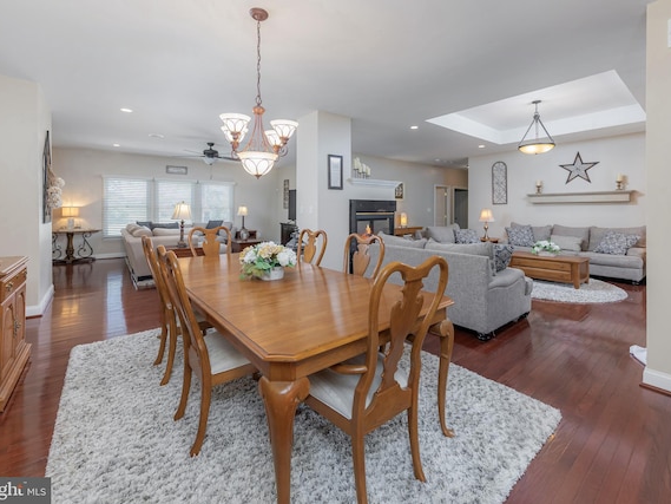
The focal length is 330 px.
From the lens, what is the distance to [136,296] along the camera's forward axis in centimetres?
469

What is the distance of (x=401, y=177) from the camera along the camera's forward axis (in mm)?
9034

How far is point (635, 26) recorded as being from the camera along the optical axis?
2.49m

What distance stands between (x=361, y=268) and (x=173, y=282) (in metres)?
1.28

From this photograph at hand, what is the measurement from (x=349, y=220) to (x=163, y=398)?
3.47 m

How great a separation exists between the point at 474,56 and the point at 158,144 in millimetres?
6504

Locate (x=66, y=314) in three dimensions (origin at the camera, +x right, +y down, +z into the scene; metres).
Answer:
(-3.05, 0.71, 3.89)

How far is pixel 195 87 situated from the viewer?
383 centimetres

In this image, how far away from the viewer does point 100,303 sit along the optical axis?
435cm

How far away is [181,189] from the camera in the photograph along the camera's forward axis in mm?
9097

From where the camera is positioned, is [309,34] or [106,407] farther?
[309,34]

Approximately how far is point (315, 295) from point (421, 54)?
2464 millimetres

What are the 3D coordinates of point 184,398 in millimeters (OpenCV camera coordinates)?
(-836, 812, 1877)

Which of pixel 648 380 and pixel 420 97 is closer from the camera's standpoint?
pixel 648 380

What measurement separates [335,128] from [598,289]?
14.7ft

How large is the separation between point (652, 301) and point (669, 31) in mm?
1750

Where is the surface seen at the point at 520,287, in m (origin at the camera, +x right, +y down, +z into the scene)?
(1.94, 0.37, 3.40)

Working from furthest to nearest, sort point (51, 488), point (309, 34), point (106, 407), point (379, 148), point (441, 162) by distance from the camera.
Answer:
1. point (441, 162)
2. point (379, 148)
3. point (309, 34)
4. point (106, 407)
5. point (51, 488)

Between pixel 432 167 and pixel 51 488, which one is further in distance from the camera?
pixel 432 167

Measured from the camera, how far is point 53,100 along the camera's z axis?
4.38m

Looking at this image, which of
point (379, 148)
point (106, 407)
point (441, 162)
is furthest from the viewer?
point (441, 162)

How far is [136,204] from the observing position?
8.60 m

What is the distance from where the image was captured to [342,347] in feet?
4.22
